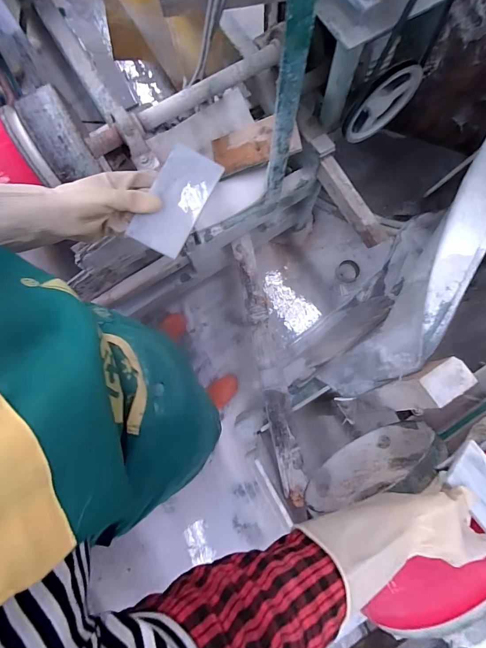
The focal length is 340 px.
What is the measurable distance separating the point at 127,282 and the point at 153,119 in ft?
1.421

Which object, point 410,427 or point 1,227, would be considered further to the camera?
point 410,427

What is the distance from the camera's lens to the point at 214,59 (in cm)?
90.1

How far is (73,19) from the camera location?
1.384 meters

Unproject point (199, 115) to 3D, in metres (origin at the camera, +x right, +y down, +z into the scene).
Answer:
(-0.126, -0.613, 0.922)

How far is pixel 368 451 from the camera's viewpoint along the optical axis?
2.482 ft

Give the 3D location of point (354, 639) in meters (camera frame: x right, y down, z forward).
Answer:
(0.255, 0.705, 0.830)

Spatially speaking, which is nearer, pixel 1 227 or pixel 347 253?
pixel 1 227

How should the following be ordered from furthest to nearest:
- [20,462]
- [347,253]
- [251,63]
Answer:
[347,253] > [251,63] > [20,462]

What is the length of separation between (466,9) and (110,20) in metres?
1.025

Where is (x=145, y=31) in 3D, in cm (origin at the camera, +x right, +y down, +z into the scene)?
(-26.2, -79.0, 83.0)

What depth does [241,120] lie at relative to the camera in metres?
0.917

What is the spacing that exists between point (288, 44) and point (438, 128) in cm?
113.3

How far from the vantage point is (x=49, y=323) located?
0.267m

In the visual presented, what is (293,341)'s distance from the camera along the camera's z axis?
4.211ft

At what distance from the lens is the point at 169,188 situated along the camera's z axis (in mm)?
451

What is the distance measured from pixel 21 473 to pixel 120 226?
13.61 inches

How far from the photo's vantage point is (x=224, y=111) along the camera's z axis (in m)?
0.921

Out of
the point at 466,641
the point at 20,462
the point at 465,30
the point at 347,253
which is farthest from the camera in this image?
the point at 347,253

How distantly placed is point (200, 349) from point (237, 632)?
3.381 feet

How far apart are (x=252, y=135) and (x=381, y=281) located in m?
0.738

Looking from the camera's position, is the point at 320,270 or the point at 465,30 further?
the point at 320,270

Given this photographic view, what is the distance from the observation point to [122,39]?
102.5cm
